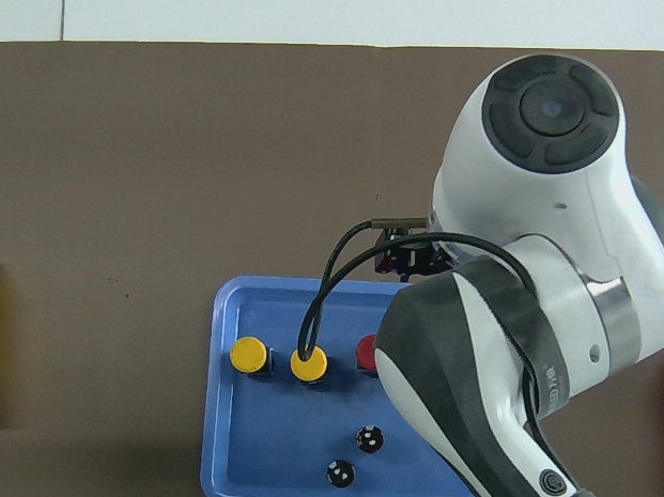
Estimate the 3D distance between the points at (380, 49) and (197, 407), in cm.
48.5
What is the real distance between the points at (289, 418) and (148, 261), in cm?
25.4
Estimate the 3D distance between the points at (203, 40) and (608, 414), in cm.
66.5
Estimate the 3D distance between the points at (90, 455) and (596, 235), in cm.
66.6
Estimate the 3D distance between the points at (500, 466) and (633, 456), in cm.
53.8
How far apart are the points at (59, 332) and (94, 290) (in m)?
0.064
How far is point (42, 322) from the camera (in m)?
0.852
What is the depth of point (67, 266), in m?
0.872
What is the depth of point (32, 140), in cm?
88.3
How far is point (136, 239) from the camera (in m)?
0.879
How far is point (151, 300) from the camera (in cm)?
87.0
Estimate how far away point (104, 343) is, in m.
0.855
